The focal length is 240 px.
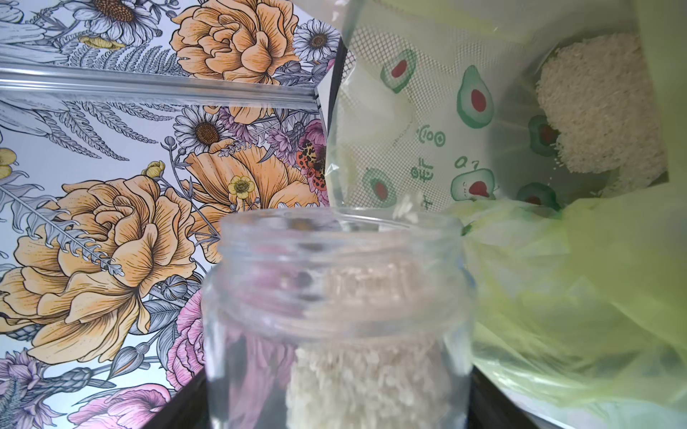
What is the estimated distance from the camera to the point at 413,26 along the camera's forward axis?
18.2 cm

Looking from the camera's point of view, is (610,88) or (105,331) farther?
(105,331)

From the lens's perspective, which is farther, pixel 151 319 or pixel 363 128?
pixel 151 319

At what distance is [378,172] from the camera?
0.769ft

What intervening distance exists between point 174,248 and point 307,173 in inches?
14.72

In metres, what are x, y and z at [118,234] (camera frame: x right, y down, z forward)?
(-0.437, 0.018, 0.479)

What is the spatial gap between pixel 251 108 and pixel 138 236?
0.386m

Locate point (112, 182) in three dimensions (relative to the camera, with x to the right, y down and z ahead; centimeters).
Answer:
(-45.2, -7.9, 48.3)

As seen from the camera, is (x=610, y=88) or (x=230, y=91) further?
(x=230, y=91)

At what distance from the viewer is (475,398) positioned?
0.241ft

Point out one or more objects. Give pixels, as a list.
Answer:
- yellow-green bag [557, 297]

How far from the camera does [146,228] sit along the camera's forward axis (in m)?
0.503

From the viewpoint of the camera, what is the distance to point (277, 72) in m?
0.602

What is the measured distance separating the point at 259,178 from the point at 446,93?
50.4 centimetres

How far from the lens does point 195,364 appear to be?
1.719ft

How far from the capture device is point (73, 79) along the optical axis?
44.6 centimetres

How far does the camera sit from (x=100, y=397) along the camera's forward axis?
0.448 m

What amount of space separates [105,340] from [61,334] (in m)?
0.063
